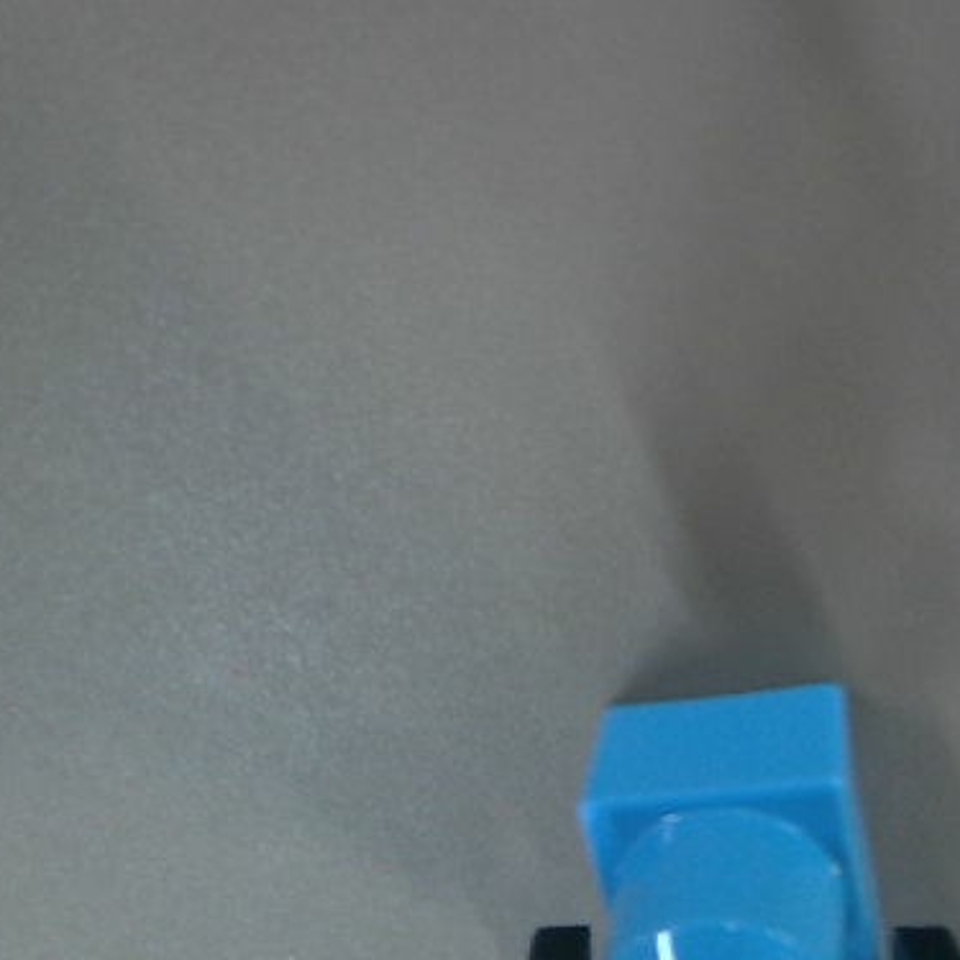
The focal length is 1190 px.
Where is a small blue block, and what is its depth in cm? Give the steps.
Position in the image: (718, 812)
Endpoints: (590, 849), (860, 820)
Apparent size = √((860 − 590)² + (849 − 820)²) = 272 px
Real size ≈ 3.3 cm
Distance = focal length × real size ÷ apparent size = 1190 × 3.3 ÷ 272 = 14.4 cm
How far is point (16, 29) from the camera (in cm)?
13.9
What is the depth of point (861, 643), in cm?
15.6
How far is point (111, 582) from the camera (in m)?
0.165
